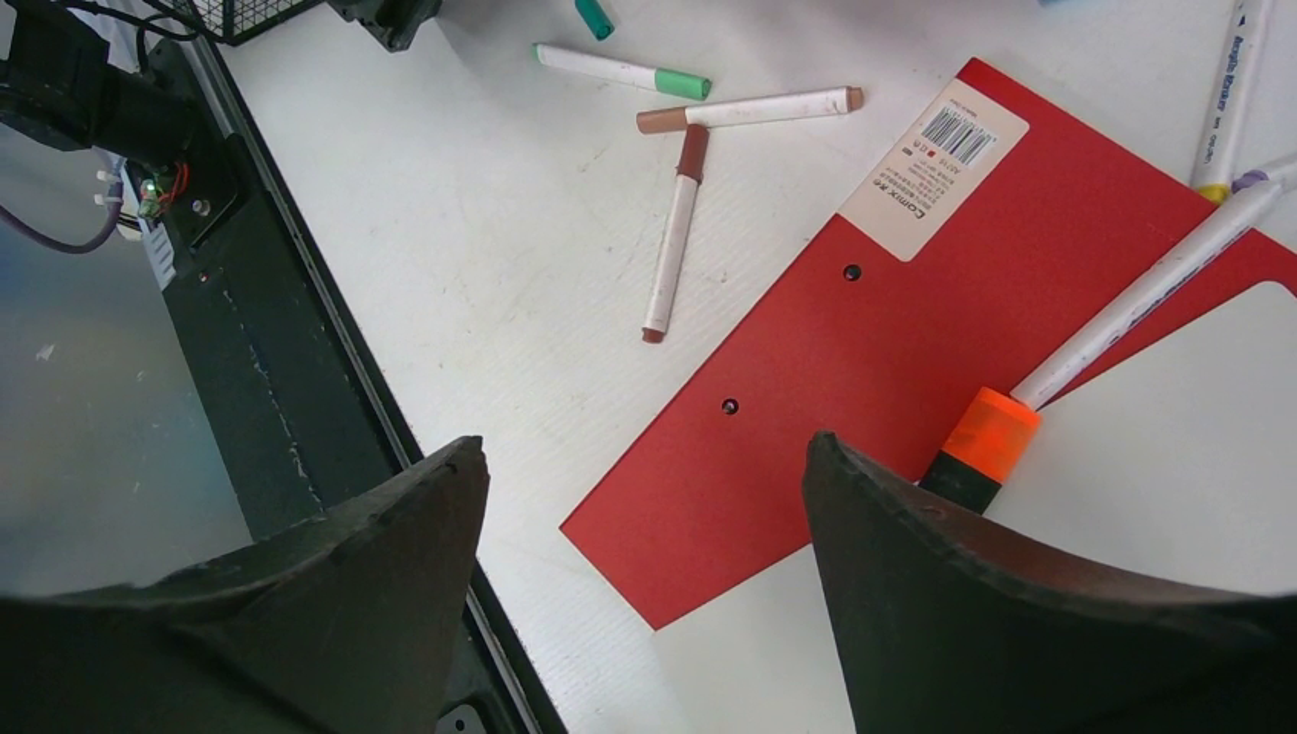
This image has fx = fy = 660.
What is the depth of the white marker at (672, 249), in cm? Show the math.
Actual size ≈ 12.3 cm
Edge pixels: (652, 343), (700, 125)
Apparent size = √((700 - 652)² + (343 - 125)²) = 223 px
Distance = focal length × actual size / apparent size = 660 × 12.3 / 223 = 36.4 cm
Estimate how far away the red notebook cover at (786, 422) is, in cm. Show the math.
Actual size ≈ 30.4 cm
Edge pixels: (615, 585), (1095, 131)
Apparent size = √((1095 - 615)² + (585 - 131)²) = 661 px
Distance = focal length × actual size / apparent size = 660 × 30.4 / 661 = 30.4 cm
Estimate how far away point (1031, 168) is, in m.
0.29
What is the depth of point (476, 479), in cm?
14.1
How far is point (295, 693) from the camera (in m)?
0.07
